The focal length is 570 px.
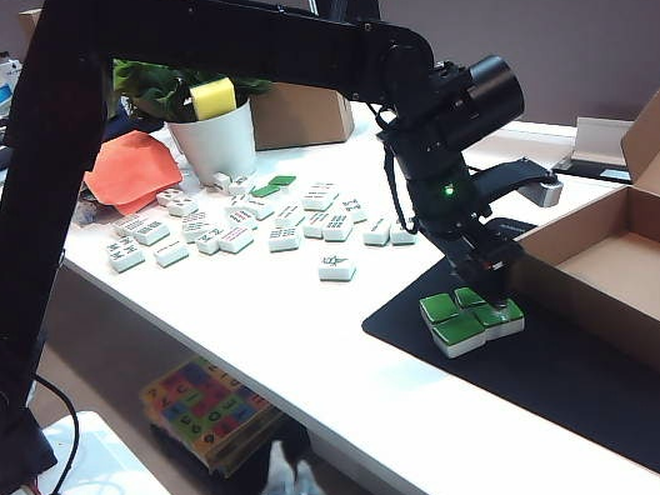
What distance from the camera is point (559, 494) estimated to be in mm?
425

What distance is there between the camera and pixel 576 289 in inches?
21.67

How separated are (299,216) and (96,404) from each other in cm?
122.7

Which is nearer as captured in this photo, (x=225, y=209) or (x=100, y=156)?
(x=225, y=209)

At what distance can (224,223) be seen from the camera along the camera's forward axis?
94.9cm

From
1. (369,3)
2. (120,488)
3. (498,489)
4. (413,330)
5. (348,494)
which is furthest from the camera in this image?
(369,3)

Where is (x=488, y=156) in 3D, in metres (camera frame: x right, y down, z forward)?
(0.272, -0.156, 0.976)

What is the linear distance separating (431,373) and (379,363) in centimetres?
5.7

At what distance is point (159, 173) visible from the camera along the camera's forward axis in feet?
3.590

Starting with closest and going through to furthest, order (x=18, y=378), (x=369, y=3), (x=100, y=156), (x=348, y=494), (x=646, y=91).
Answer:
(x=18, y=378) → (x=646, y=91) → (x=100, y=156) → (x=348, y=494) → (x=369, y=3)

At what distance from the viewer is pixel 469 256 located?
1.678ft

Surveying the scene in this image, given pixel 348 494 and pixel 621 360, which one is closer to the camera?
pixel 621 360

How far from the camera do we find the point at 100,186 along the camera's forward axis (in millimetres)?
1030

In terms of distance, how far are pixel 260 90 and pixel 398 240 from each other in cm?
48.8

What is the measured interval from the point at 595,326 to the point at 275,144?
31.94 inches

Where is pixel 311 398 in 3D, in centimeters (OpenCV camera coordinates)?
(-1.8, 15.1, 56.7)

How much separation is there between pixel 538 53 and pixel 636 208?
1.269ft

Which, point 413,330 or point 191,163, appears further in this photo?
point 191,163

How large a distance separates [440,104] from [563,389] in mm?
277

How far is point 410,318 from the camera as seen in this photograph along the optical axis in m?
0.640

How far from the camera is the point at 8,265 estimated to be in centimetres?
44.9

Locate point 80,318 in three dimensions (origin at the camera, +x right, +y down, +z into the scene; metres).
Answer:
(-0.960, 0.273, 2.222)

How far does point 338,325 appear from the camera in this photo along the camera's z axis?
65.8cm
